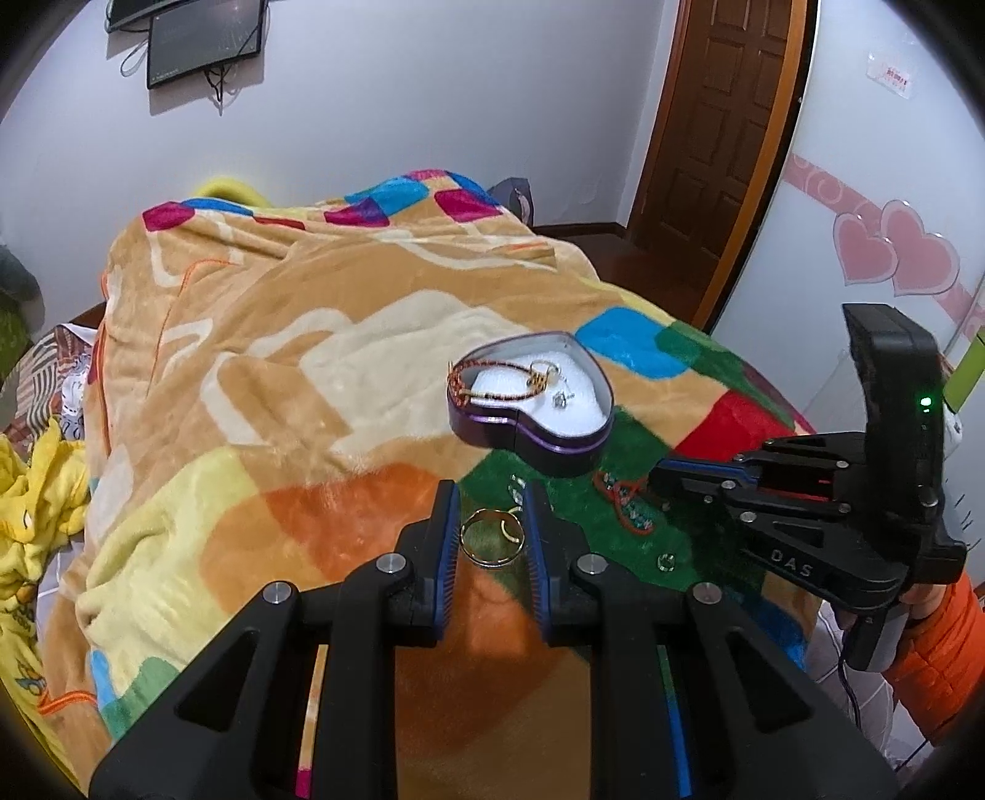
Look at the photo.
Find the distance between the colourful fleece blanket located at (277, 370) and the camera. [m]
It's 0.248m away.
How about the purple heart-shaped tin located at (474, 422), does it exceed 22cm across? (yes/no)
no
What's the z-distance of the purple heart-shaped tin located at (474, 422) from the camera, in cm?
Roughly 21.7cm.
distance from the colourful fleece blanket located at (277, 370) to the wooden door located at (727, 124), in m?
Roughly 2.030m in a straight line.
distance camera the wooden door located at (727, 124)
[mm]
The camera is 1183mm from the wooden door located at (727, 124).
